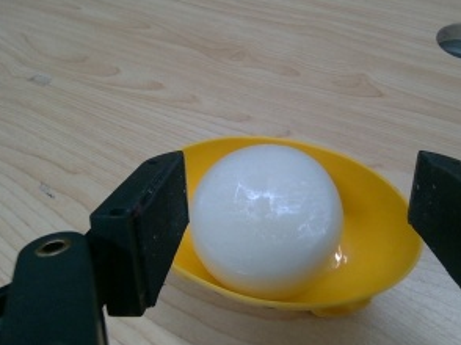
Give me the width of the white ball, please. Report lengths in centimetres.
6.3
What's the distance from my viewpoint to the yellow bowl, in centimetres?
14.8
Depth of the white ball from the viewer, in centimetres?
13.7
